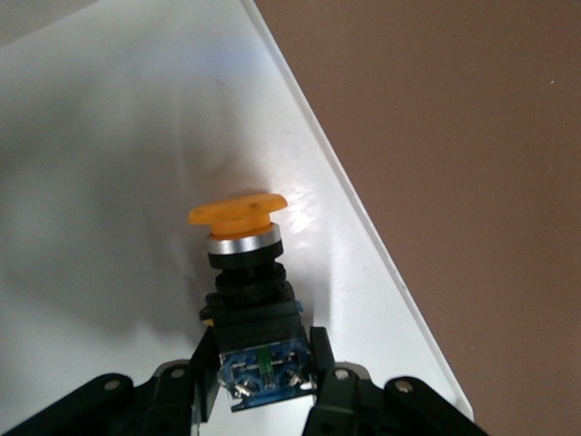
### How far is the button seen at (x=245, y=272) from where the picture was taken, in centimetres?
13.6 centimeters

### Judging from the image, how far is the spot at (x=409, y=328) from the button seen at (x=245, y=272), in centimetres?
10.7 centimeters

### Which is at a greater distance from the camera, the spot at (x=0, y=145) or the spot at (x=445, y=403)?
The spot at (x=0, y=145)

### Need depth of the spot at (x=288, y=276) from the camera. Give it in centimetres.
17.7 centimeters

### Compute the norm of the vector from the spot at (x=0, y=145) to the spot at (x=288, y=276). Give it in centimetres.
14.2 centimeters

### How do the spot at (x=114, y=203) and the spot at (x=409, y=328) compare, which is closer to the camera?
The spot at (x=114, y=203)

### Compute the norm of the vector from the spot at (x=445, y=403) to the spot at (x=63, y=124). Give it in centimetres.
18.3 centimeters

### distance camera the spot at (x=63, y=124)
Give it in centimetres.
15.5 centimeters

